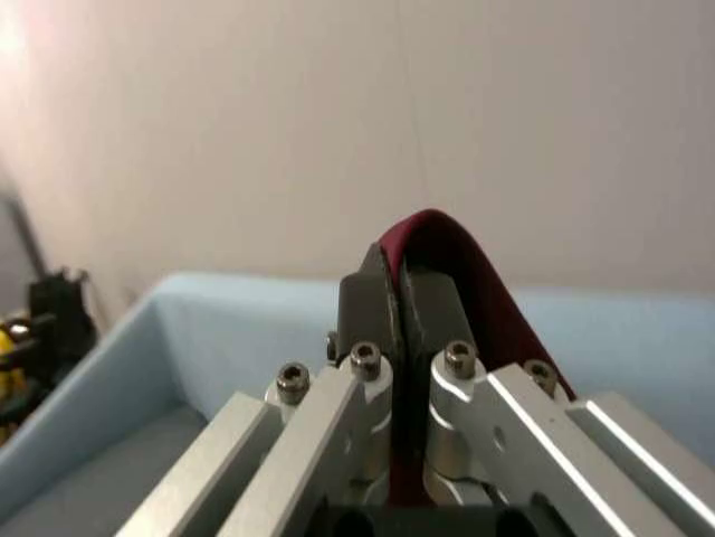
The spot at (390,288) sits 0.116 meters from the camera.
